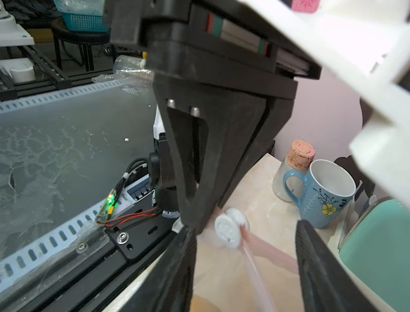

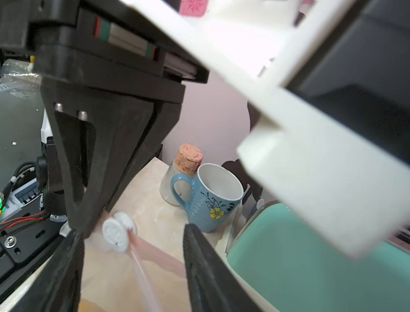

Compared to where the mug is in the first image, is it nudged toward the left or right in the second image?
left
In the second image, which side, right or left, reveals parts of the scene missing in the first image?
right
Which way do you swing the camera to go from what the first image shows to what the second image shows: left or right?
right
